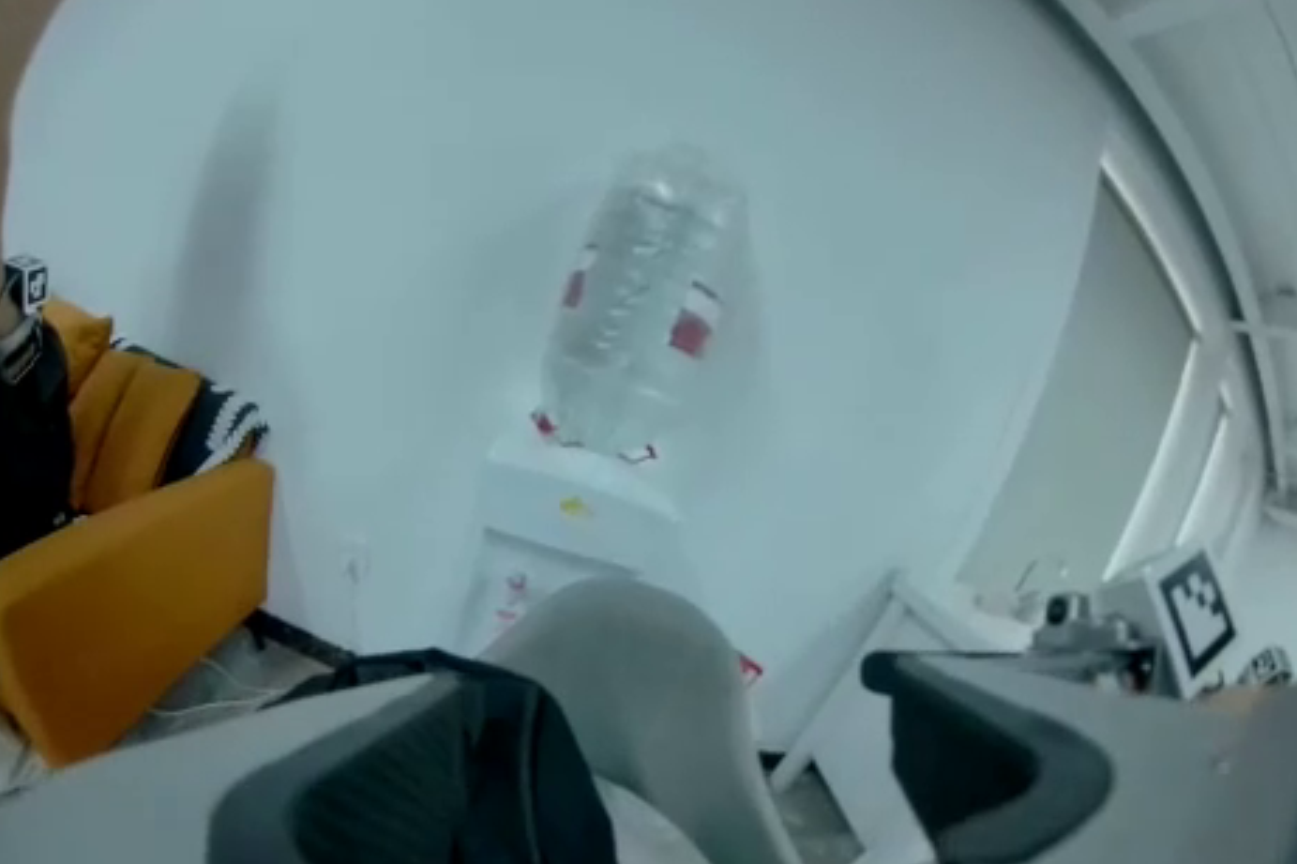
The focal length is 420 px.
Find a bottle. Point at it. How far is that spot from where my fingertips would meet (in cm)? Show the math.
Where the fingertips would meet: pixel (692, 662), depth ≈ 11.0 cm
Bottle: pixel (640, 316), depth ≈ 57.8 cm
Forward = object depth - fingertip depth = 57.8 - 11.0 = 46.8 cm
Right of the fingertips ≈ -4.1 cm
Down from the fingertips ≈ -26.6 cm
Straight-line distance = √(forward² + right² + down²) = √(46.8² + (-4.1)² + (-26.6)²) = 54.0 cm
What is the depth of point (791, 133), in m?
0.73
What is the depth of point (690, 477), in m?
0.91
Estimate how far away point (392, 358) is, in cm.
74.1
